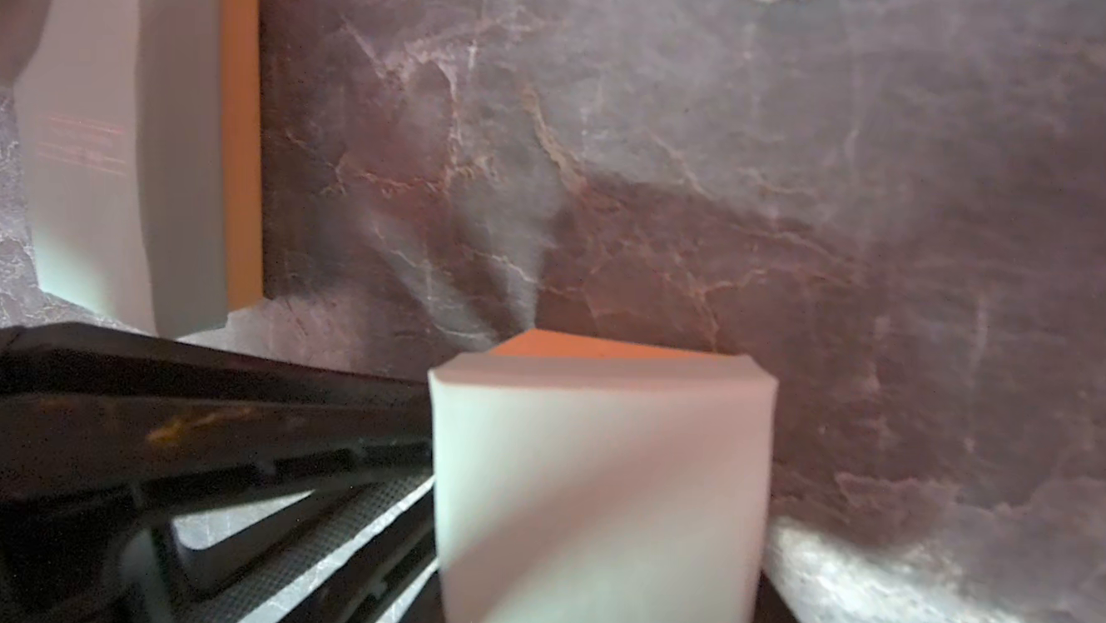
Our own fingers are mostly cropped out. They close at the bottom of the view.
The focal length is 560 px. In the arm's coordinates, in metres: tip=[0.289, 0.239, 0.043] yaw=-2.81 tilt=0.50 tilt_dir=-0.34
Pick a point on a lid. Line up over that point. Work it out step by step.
Lid: pixel (603, 488)
Where the gripper would land: (589, 603)
Offset right in the image ≈ 0.006 m
Offset up in the image ≈ 0.027 m
Image right, in the arm's axes = (cos(yaw), sin(yaw)) = (cos(-2.81), sin(-2.81)) = (-0.946, -0.326)
Image up, in the arm's axes = (-sin(yaw), cos(yaw)) = (0.326, -0.946)
Move = offset right · image right + offset up · image up = 0.006 · (-0.946, -0.326) + 0.027 · (0.326, -0.946) = (0.003, -0.027) m
New position = tip + move = (0.289, 0.239) + (0.003, -0.027) = (0.292, 0.212) m
Distance to move = √(0.003² + (-0.027)²) = 0.027 m
Lined up before moving (within 0.02 m)? 0.027 ≥ 0.02, so no
